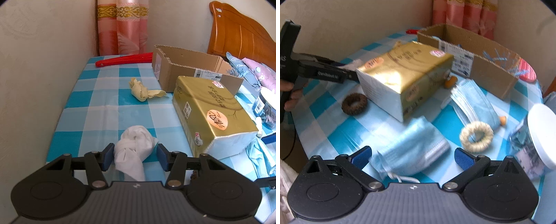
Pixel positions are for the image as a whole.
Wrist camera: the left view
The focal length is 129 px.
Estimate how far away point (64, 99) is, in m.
0.23
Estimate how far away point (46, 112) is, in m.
0.16
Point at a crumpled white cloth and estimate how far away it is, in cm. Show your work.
Location: (133, 148)
Opposite edges: (114, 146), (147, 157)
Size in the image = √((147 − 114)² + (157 − 146)²) = 35 px
Real size ≈ 3.7 cm
Distance = focal length × real size / size in the image = 129 × 3.7 / 35 = 13.6 cm
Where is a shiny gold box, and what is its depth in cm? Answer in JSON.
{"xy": [209, 112], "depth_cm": 13.7}
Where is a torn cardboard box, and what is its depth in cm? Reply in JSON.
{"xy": [188, 67], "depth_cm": 22.3}
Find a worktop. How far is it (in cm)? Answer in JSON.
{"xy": [96, 103], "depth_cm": 23.6}
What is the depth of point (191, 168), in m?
0.09
